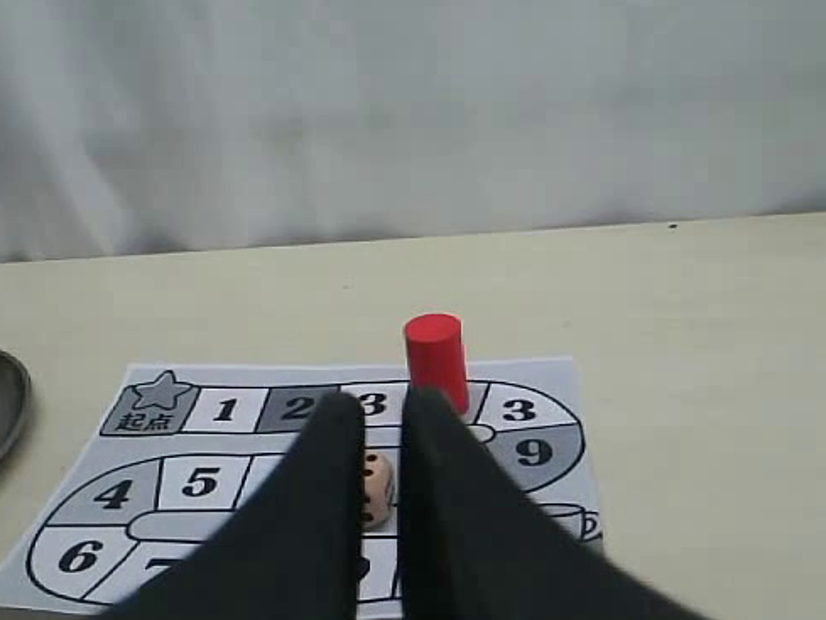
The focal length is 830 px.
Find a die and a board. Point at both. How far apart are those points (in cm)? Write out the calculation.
Die: pixel (377, 467), depth ≈ 42.1 cm
Board: pixel (184, 443), depth ≈ 49.7 cm
Difference across the image ≈ 11.3 cm
Depth difference = 49.7 − 42.1 = 7.6 cm
Distance = √(difference across the image² + depth difference²) = √(11.3² + 7.6²) = 13.6 cm
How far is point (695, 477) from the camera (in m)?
0.419
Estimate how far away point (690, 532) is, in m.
0.386
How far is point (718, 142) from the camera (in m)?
0.667
